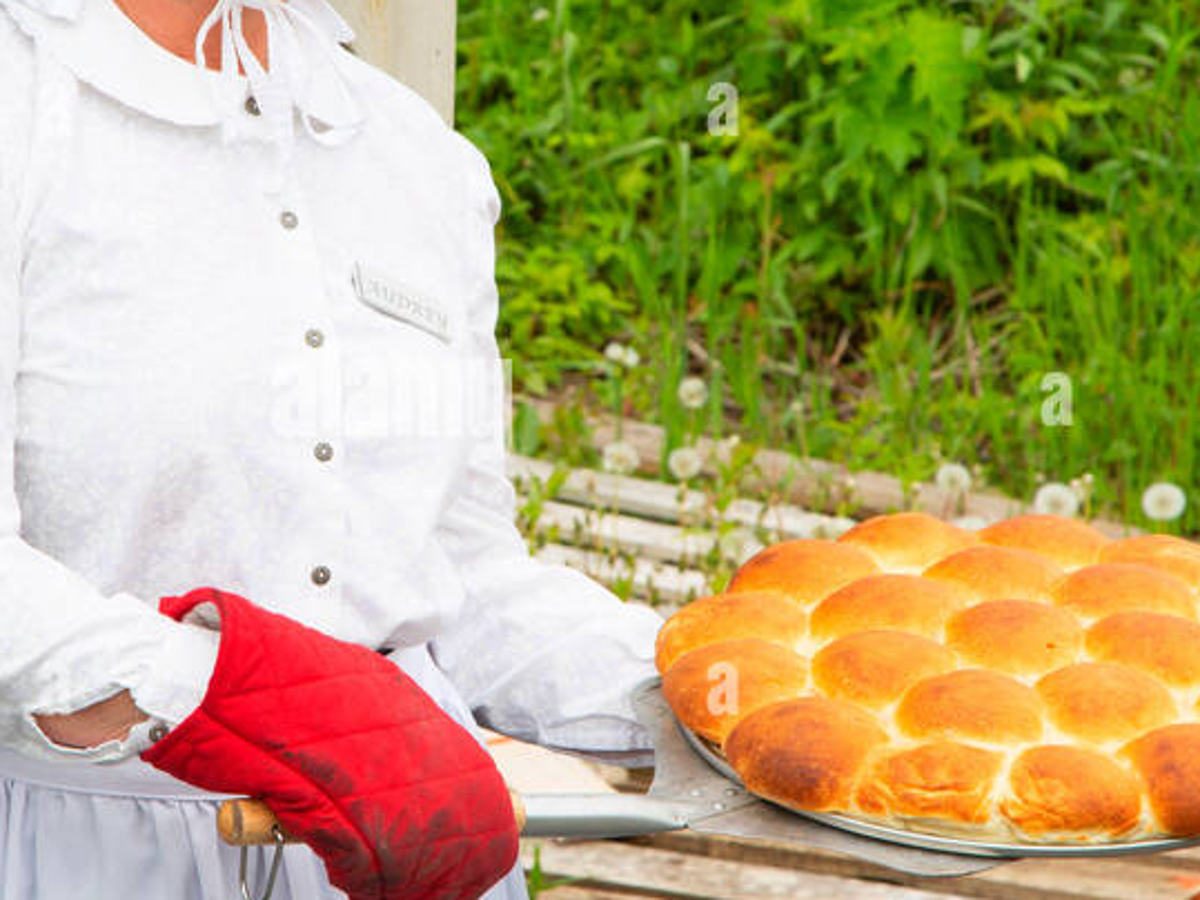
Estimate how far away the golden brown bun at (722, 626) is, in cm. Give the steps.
Edges: (655, 643), (805, 610)
True size ≈ 15.2 cm
Size in the image = sqrt((805 - 655)^2 + (643 - 610)^2) = 154 px
Focal length ≈ 2960 px
Distance from the camera = focal length * true size / size in the image = 2960 * 15.2 / 154 = 292.2 cm
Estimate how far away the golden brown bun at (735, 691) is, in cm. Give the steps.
Edges: (679, 720), (795, 652)
True size ≈ 12.6 cm
Size in the image = sqrt((795 - 679)^2 + (720 - 652)^2) = 134 px
Distance from the camera = focal length * true size / size in the image = 2960 * 12.6 / 134 = 278.3 cm
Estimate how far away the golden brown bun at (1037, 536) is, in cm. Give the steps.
Edges: (988, 526), (1101, 559)
True size ≈ 12.6 cm
Size in the image = sqrt((1101 - 988)^2 + (559 - 526)^2) = 118 px
Distance from the camera = focal length * true size / size in the image = 2960 * 12.6 / 118 = 316.1 cm
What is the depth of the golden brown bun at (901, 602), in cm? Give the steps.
Edges: (815, 607), (969, 604)
True size ≈ 15.6 cm
Size in the image = sqrt((969 - 815)^2 + (607 - 604)^2) = 154 px
Distance from the camera = focal length * true size / size in the image = 2960 * 15.6 / 154 = 299.8 cm
